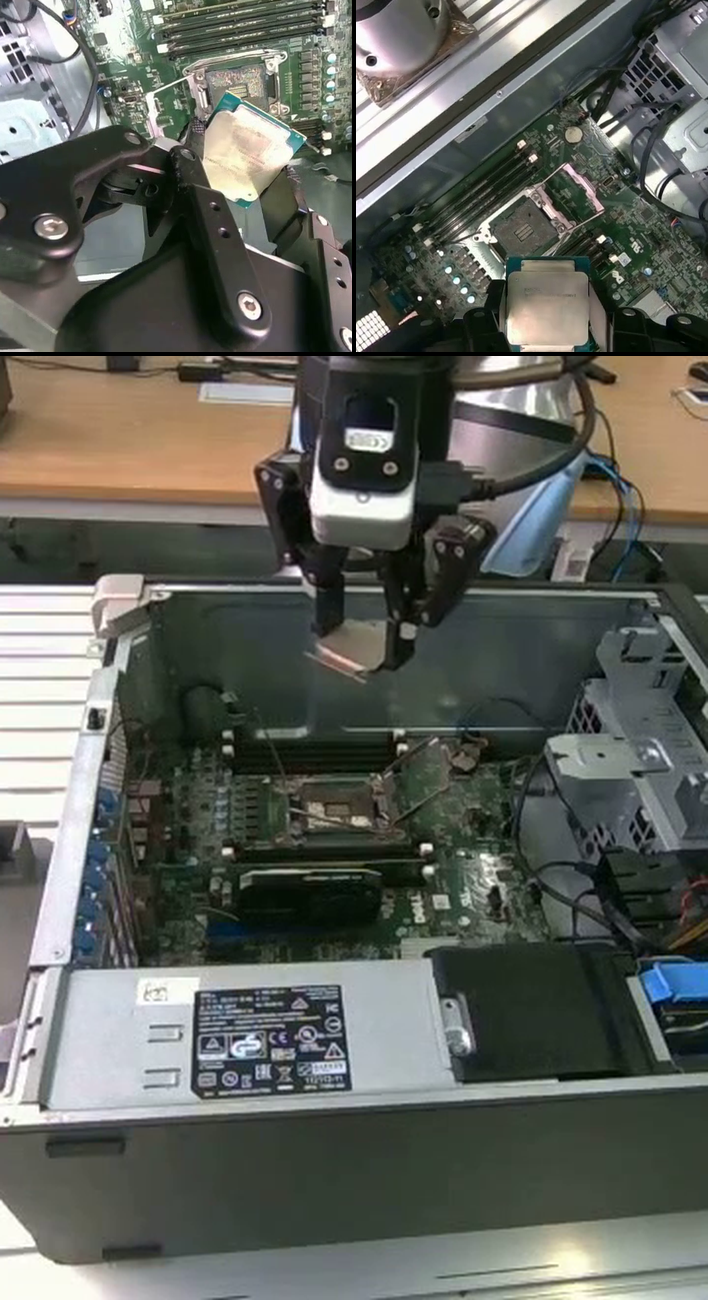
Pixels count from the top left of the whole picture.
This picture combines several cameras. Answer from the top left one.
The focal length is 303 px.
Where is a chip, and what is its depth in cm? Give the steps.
Pixel: (247, 154)
Edges: (205, 129), (277, 174)
Apparent size = √((277 - 205)² + (174 - 129)²) = 85 px
Actual size ≈ 4.2 cm
Distance from the camera = focal length × actual size / apparent size = 303 × 4.2 / 85 = 15.0 cm
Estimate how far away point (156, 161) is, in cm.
11.0
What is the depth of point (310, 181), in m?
0.325
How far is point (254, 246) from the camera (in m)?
0.261
